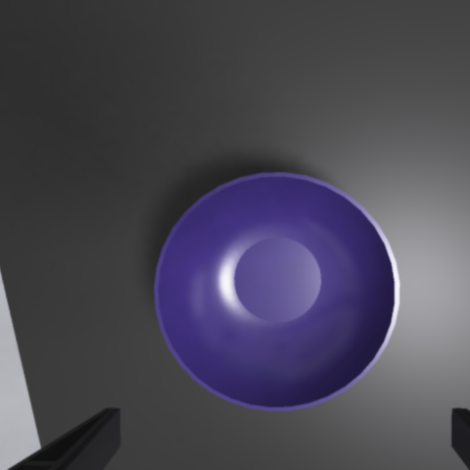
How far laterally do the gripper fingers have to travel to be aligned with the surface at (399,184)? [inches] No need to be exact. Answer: right by 4 inches
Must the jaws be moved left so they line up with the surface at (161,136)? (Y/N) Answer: Y
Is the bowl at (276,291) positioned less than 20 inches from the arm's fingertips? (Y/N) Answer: Y
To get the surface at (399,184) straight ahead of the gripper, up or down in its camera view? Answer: up
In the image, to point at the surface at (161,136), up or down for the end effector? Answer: up
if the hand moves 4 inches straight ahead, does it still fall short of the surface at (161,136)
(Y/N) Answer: Y
